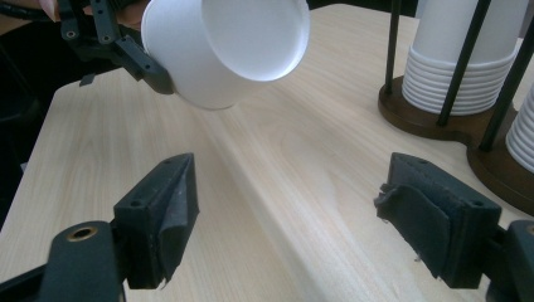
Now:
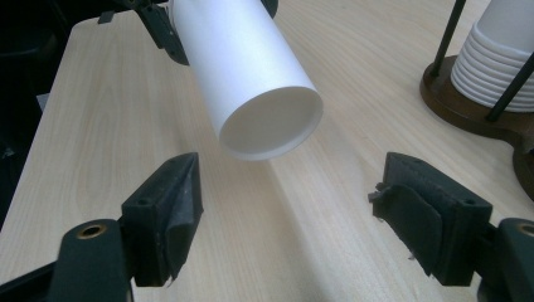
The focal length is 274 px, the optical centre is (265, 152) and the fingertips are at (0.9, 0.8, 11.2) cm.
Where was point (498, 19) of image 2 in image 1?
[426, 39]
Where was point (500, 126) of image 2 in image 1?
[450, 129]
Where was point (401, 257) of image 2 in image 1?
[378, 260]
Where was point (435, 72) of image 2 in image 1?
[388, 90]
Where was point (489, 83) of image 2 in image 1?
[433, 93]
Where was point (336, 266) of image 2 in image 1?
[317, 276]
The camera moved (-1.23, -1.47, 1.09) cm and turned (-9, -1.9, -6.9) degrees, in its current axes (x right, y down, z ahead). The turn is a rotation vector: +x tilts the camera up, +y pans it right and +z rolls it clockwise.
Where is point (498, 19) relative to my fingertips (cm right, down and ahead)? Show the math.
Same point in image 1: (426, 39)
Lens distortion: small
With the camera's turn undone = (426, 39) rotated by (9, 1.9, 6.9) degrees = (468, 5)
Parallax in x = 468 − 498 = -30 px
Pixels from centre = 468 − 265 = 203 px
Depth = (focal length × move right − pixels from centre × move ahead) ÷ parallax = (274 × (-1.23) − 203 × 1.09) ÷ (-30) = (-337.02 − 221.27) ÷ (-30) = -558.29 ÷ (-30) = 18.6 cm
Right of the camera = (x − centre x) × depth ÷ focal length = (498 − 265) × 18.6 ÷ 274 = 15.8 cm
Down from the camera = (y − centre y) × depth ÷ focal length = (19 − 152) × 18.6 ÷ 274 = -9.0 cm
From the fingertips = (right, down, depth) − fingertips = (15.8, -9.0, 18.6) − (0.9, 0.8, 11.2) = (14.9, -9.8, 7.4) cm
Would the fingertips close on that exact spot? no
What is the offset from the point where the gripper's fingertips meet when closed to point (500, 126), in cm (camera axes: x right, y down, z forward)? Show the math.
Same point in image 1: (450, 129)
Lens distortion: small
With the camera's turn undone = (450, 129) rotated by (9, 1.9, 6.9) degrees = (472, 108)
Parallax in x = 472 − 500 = -28 px
Pixels from centre = 472 − 265 = 207 px
Depth = (focal length × move right − pixels from centre × move ahead) ÷ parallax = (274 × (-1.23) − 207 × 1.09) ÷ (-28) = (-337.02 − 225.63) ÷ (-28) = -562.65 ÷ (-28) = 20.1 cm
Right of the camera ≈ 17.4 cm
Down from the camera ≈ -1.9 cm
From the fingertips = (right, down, depth) − fingertips = (17.4, -1.9, 20.1) − (0.9, 0.8, 11.2) = (16.5, -2.7, 8.9) cm
Would the fingertips close on that exact spot? no
